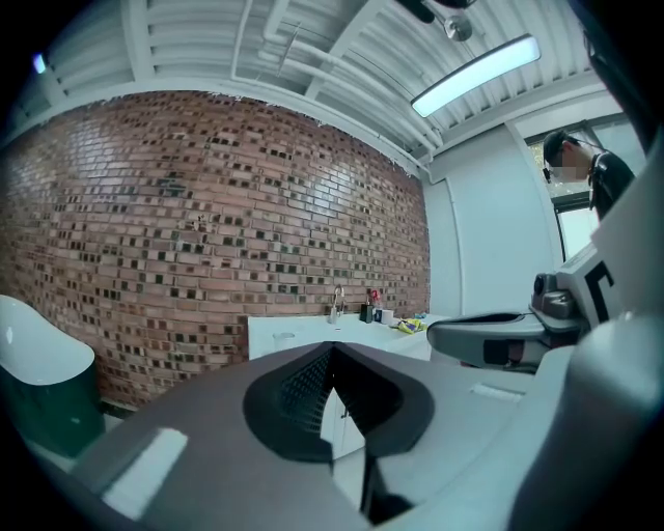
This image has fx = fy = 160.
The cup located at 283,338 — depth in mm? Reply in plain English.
The cup located at 283,338 sits about 479 millimetres away.
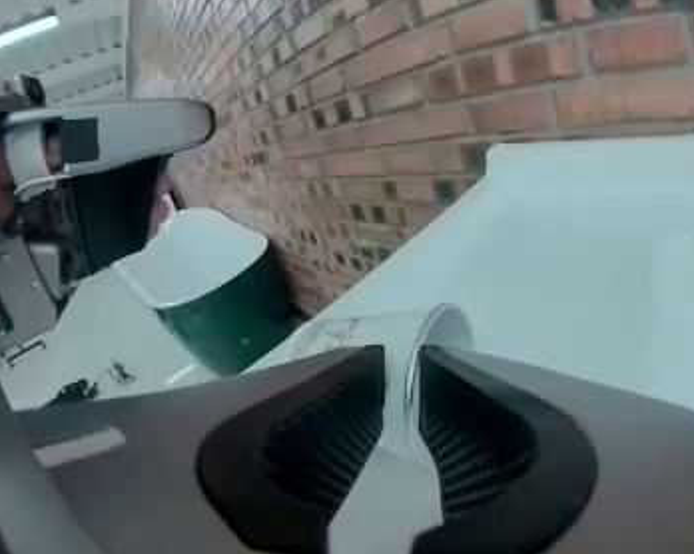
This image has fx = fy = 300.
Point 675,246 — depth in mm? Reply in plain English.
Point 675,246 sits about 167 millimetres away.
